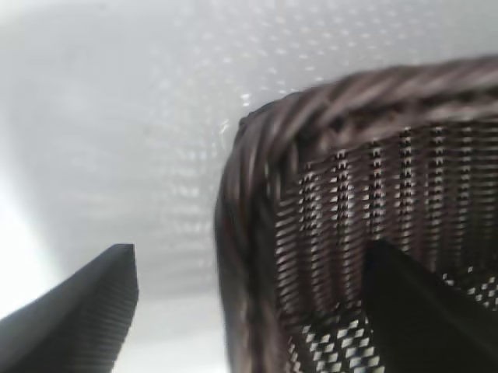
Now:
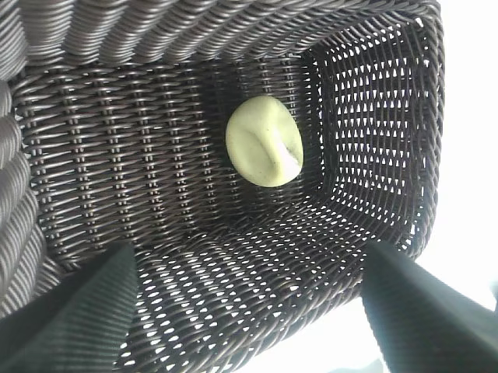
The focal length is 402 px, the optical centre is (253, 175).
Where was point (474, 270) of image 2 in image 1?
out of view
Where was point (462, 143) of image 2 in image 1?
out of view
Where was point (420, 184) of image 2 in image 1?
out of view
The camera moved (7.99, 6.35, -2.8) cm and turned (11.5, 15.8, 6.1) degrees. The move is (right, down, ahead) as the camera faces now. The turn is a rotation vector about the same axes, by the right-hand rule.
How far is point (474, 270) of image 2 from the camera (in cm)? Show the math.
In image 1: out of view, so can't triangulate
Depth ≈ 55.4 cm
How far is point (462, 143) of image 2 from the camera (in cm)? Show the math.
In image 1: out of view, so can't triangulate
Depth ≈ 48.2 cm
